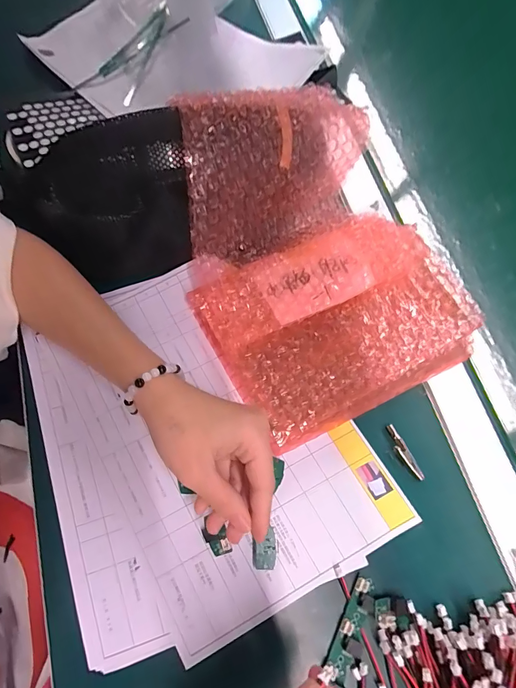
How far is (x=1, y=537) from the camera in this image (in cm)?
30.6

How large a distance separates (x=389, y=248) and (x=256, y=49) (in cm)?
35.5

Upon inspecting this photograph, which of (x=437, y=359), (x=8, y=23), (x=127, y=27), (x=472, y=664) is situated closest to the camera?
(x=472, y=664)

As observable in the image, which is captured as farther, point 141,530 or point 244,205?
point 244,205

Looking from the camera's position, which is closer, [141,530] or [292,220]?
[141,530]

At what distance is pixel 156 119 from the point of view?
0.32 metres

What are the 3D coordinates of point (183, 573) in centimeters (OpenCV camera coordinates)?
(-5.7, 17.6, 25.1)

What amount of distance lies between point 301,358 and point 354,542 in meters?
0.15

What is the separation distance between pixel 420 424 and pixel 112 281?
0.30 metres

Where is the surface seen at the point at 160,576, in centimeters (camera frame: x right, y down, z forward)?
(-7.4, 17.7, 24.7)

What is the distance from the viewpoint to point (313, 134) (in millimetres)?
368

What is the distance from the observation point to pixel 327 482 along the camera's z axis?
11.62 inches

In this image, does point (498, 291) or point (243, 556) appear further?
point (498, 291)

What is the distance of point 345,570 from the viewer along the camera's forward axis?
265mm

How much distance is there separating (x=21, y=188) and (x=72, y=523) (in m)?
0.32

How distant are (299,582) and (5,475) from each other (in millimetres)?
276

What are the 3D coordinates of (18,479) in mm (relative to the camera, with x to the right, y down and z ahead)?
(-232, 133, 316)

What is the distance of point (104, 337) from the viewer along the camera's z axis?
9.53 inches

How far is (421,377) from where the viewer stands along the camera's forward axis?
0.34 m

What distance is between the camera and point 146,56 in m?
0.51

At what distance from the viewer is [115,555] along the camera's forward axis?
249 millimetres

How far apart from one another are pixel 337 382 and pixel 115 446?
0.19 metres

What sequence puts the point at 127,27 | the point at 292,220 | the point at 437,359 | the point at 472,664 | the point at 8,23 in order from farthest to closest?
the point at 127,27 > the point at 8,23 > the point at 292,220 > the point at 437,359 > the point at 472,664
